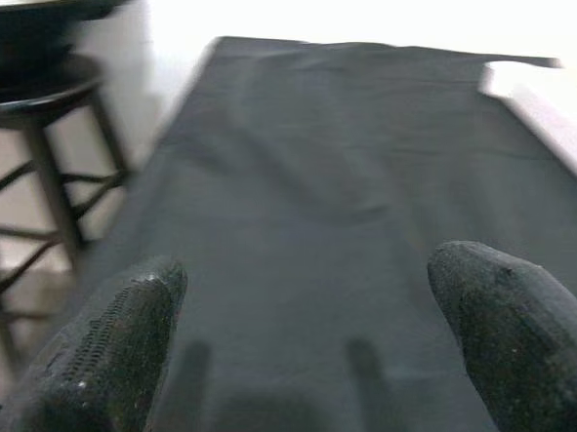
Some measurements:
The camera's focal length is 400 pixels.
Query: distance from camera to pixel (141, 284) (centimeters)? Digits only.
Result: 8
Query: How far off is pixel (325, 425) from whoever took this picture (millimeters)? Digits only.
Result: 188
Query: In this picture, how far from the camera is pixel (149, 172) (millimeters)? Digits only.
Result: 347
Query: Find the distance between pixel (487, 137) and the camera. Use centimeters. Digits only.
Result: 43
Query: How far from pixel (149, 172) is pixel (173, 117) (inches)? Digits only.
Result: 5
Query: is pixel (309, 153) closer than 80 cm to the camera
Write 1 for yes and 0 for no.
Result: 1
